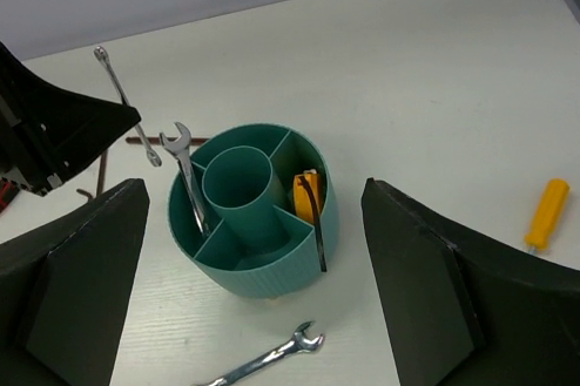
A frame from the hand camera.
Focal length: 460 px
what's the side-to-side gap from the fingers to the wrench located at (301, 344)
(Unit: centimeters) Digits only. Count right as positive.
+4.2

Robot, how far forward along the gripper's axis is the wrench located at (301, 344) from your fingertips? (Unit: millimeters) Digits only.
37

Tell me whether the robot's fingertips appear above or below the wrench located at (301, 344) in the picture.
above

